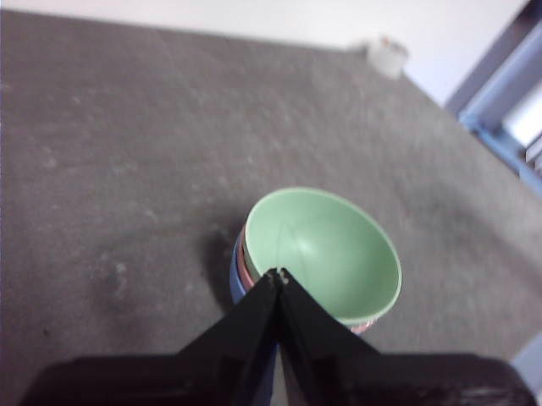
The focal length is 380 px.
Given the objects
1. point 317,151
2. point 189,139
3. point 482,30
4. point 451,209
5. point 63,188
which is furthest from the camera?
point 482,30

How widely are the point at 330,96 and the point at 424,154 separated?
0.228 metres

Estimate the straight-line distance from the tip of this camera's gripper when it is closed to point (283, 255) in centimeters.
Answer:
31.0

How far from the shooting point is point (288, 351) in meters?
0.101

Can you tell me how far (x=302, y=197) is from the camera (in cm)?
40.9

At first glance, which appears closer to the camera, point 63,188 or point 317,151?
point 63,188

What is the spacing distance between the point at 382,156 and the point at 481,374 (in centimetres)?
70.6

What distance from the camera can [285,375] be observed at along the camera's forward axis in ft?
0.357

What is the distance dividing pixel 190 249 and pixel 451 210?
1.621 feet

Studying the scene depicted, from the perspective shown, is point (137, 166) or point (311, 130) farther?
point (311, 130)

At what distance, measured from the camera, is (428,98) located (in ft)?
3.344

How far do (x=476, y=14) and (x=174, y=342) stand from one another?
1280mm

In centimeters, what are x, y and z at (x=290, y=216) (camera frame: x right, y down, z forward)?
(1.4, 1.4, 42.4)

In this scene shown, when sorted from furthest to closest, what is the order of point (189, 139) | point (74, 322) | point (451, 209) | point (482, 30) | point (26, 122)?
1. point (482, 30)
2. point (451, 209)
3. point (189, 139)
4. point (26, 122)
5. point (74, 322)

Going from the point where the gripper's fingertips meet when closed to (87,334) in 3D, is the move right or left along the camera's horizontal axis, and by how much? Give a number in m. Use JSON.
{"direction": "left", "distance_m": 0.164}

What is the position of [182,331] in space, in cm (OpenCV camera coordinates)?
(-9.0, 12.1, 36.6)

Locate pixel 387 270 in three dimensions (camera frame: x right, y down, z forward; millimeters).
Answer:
(107, 65, 374)

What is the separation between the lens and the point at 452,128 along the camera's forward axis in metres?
0.942

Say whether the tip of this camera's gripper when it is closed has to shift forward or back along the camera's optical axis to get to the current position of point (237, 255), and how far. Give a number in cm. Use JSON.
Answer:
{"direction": "forward", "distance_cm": 20.4}

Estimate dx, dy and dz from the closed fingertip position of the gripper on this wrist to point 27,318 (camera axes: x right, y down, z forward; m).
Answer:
(-0.210, 0.070, 0.192)

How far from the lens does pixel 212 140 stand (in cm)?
56.7

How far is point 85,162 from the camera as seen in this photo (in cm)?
45.5

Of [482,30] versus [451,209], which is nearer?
[451,209]

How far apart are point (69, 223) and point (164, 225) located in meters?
0.094

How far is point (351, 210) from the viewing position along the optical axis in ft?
1.348

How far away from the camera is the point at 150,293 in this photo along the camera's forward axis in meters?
0.378

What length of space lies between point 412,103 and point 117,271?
2.677 ft
